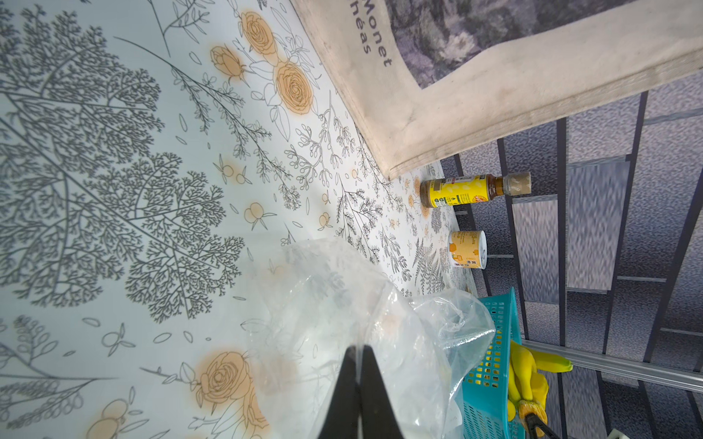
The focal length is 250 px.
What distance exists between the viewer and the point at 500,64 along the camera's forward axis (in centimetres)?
19.3

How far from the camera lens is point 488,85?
214 mm

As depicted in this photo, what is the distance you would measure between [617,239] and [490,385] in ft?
1.300

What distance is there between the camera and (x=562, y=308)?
68.3 centimetres

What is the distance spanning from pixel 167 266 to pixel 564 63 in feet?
0.970

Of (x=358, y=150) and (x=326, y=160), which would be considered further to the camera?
(x=358, y=150)

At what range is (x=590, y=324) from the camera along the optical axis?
682mm

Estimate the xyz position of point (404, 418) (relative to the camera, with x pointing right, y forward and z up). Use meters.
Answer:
(0.031, 0.156, -0.119)

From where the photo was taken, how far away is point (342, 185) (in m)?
0.251

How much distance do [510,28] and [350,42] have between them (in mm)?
122

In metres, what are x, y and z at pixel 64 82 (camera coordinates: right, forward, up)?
(-0.124, 0.105, 0.054)

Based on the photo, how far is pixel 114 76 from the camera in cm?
11.8

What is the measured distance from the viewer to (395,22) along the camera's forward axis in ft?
0.577

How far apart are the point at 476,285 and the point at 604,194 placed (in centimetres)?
38.1

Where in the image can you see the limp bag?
[323,304]

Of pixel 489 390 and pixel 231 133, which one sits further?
pixel 489 390

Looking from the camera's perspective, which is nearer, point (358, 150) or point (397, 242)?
point (358, 150)

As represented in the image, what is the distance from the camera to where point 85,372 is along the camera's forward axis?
0.347ft
